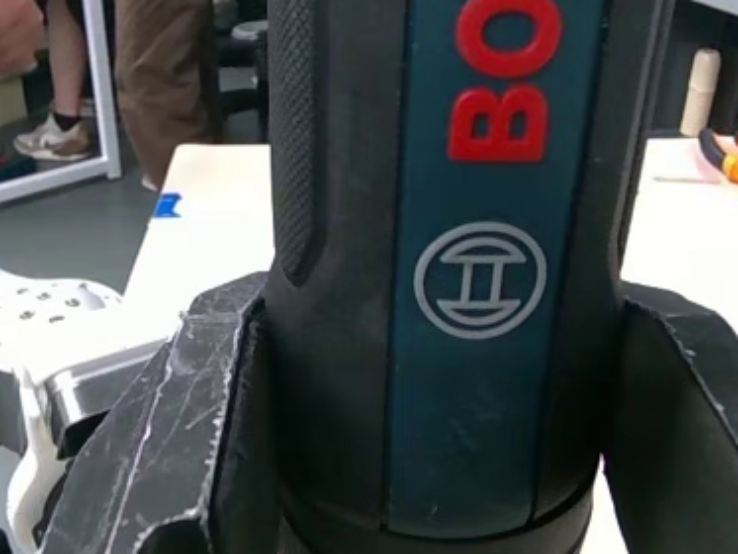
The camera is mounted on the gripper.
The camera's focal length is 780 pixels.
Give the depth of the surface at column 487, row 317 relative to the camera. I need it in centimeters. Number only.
7.1
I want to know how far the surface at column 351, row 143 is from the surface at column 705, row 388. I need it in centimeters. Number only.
3.7
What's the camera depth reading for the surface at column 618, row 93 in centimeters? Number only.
6.3
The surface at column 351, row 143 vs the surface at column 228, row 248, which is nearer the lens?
surface at column 351, row 143
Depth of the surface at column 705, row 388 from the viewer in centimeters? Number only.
6.7
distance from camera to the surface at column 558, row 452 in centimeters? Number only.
8.2
